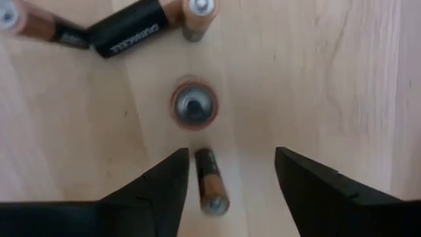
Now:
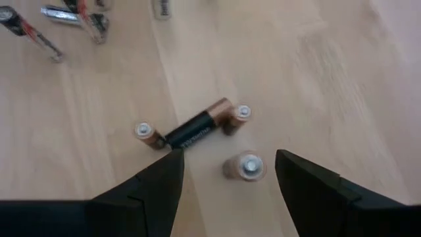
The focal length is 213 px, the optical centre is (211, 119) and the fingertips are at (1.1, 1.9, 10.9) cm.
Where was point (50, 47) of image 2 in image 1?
out of view
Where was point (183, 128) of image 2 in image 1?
[113, 20]
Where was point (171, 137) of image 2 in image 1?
[95, 35]
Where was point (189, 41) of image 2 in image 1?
out of view
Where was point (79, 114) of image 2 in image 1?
out of view
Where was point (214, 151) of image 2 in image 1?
[165, 63]
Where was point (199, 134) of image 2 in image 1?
[140, 35]
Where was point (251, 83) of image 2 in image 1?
out of view
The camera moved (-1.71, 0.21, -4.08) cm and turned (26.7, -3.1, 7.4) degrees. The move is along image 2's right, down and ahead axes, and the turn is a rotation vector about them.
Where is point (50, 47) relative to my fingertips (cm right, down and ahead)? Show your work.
Match in image 1: out of view, so can't triangulate
Depth by eye ≈ 13.9 cm
Right of the camera ≈ -10.7 cm
Down from the camera ≈ -4.8 cm
Offset = (right, down, depth) − fingertips = (-10.7, -4.8, 13.9) − (1.1, 1.9, 10.9) = (-11.8, -6.7, 3.0) cm
Between the fingers? no
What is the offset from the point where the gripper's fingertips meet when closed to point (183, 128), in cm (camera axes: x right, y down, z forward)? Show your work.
Match in image 1: (113, 20)
Lens distortion: small
Without the rotation = (113, 20) rotated by (-26.7, 3.1, -7.4) degrees = (129, 137)
Shift in x = 129 − 183 = -54 px
Pixels from centre = 129 − 211 = -82 px
Depth = (focal length × move right − pixels from centre × move ahead) ÷ shift = (213 × (-1.71) − (-82) × (-4.08)) ÷ (-54) = (-364.23 − 334.56) ÷ (-54) = -698.79 ÷ (-54) = 12.9 cm
Right of the camera = (x − centre x) × depth ÷ focal length = (183 − 211) × 12.9 ÷ 213 = -1.7 cm
Down from the camera = (y − centre y) × depth ÷ focal length = (128 − 119) × 12.9 ÷ 213 = 0.5 cm
Offset = (right, down, depth) − fingertips = (-1.7, 0.5, 12.9) − (1.1, 1.9, 10.9) = (-2.8, -1.4, 2.0) cm
Between the fingers? no
